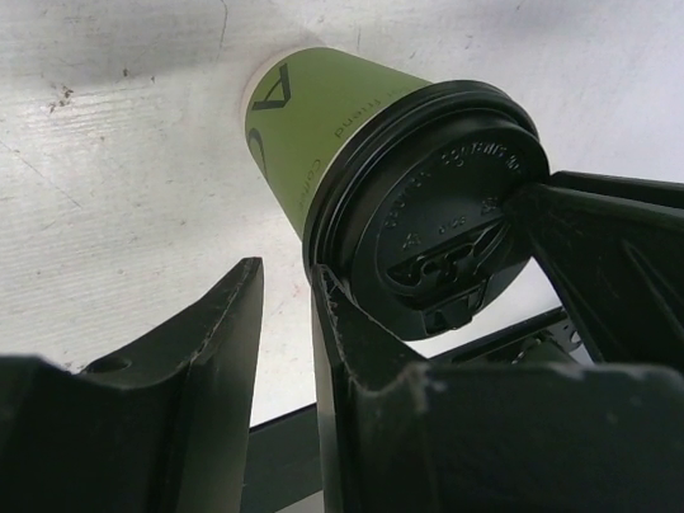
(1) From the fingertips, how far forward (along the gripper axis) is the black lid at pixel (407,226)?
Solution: It's 10mm.
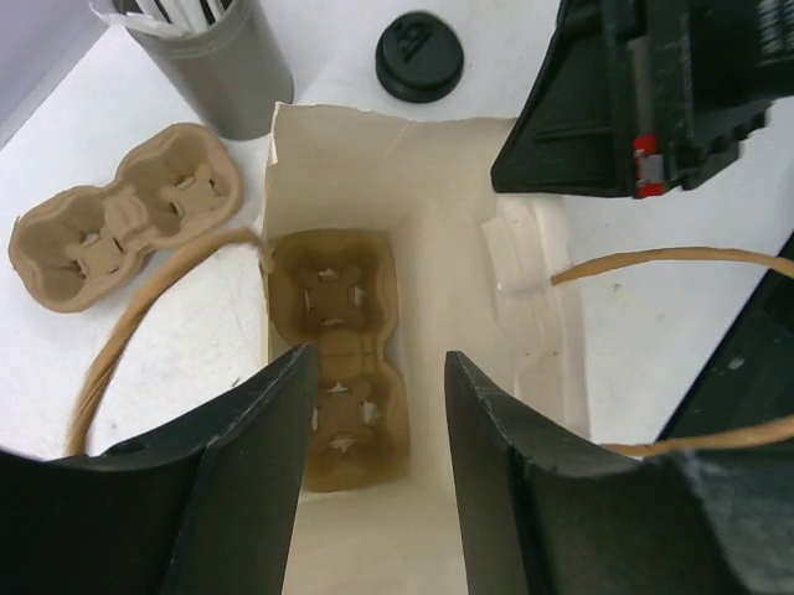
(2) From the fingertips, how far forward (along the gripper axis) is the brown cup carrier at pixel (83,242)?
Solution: It's 259mm.
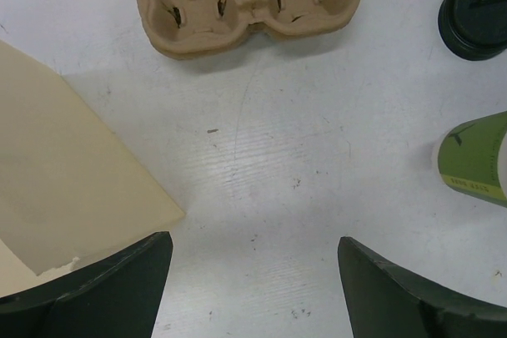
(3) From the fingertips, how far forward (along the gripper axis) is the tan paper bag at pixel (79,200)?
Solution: It's 32mm.
